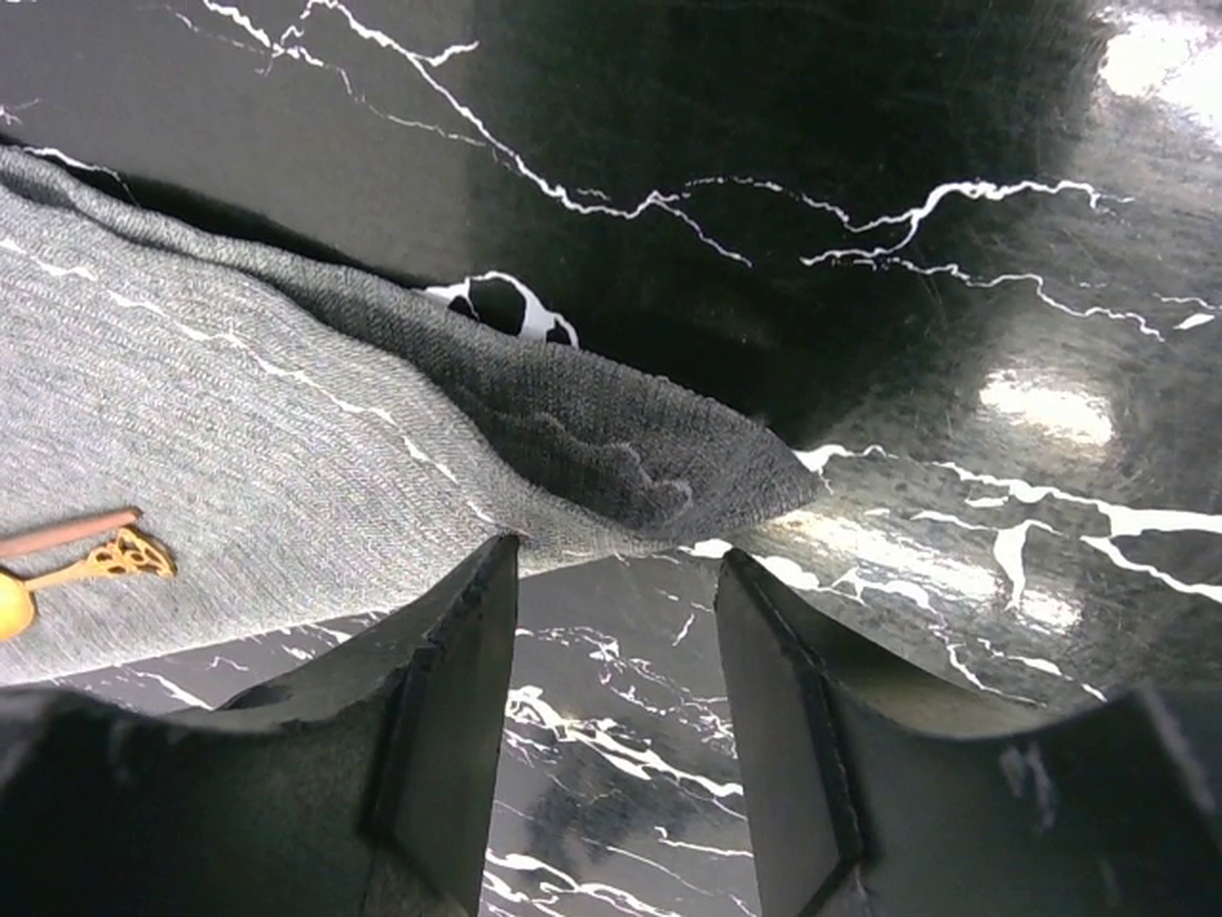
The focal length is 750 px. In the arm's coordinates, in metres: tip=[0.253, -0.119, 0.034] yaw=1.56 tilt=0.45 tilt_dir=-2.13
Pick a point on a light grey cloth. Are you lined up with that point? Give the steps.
Light grey cloth: at (319, 434)
Going straight down, the gripper lands at: (643, 506)
Error right in the picture ~ -0.091 m
Error up in the picture ~ -0.004 m
Picture right, in the arm's axes = (cos(yaw), sin(yaw)) = (cos(1.56), sin(1.56)) = (0.011, 1.000)
Picture up, in the arm's axes = (-sin(yaw), cos(yaw)) = (-1.000, 0.011)
Move = error right * picture right + error up * picture up = -0.091 * (0.011, 1.000) + (-0.004) * (-1.000, 0.011) = (0.003, -0.091) m
Goal = tip + move = (0.253, -0.119) + (0.003, -0.091) = (0.256, -0.210) m
Length of the move = sqrt(0.003**2 + (-0.091)**2) = 0.091 m
Lined up (within 0.02 m)? 0.091 >= 0.02, so no
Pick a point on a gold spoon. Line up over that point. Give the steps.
Gold spoon: at (128, 553)
Going straight down, the gripper lands at: (643, 506)
Error right in the picture ~ -0.205 m
Error up in the picture ~ -0.085 m
Picture right, in the arm's axes = (cos(yaw), sin(yaw)) = (cos(1.56), sin(1.56)) = (0.011, 1.000)
Picture up, in the arm's axes = (-sin(yaw), cos(yaw)) = (-1.000, 0.011)
Move = error right * picture right + error up * picture up = -0.205 * (0.011, 1.000) + (-0.085) * (-1.000, 0.011) = (0.083, -0.206) m
Goal = tip + move = (0.253, -0.119) + (0.083, -0.206) = (0.336, -0.325) m
Length of the move = sqrt(0.083**2 + (-0.206)**2) = 0.222 m
Lined up before moving (within 0.02 m)? 0.222 >= 0.02, so no
